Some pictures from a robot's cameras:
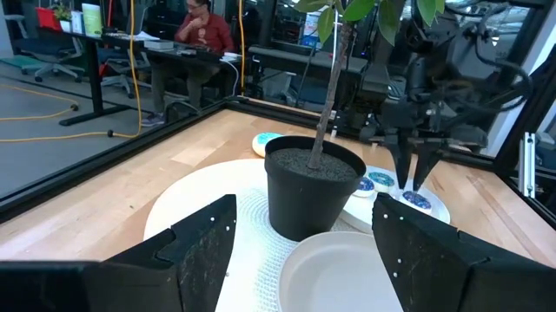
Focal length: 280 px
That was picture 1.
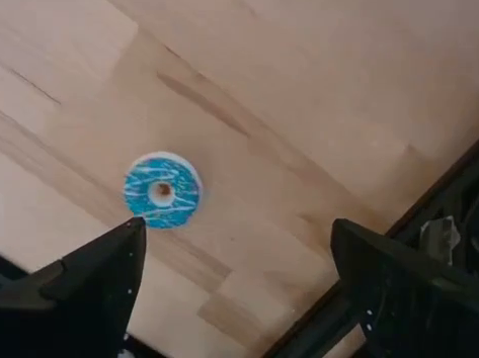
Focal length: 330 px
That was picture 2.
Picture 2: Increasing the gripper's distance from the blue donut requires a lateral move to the right.
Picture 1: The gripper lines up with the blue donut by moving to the right.
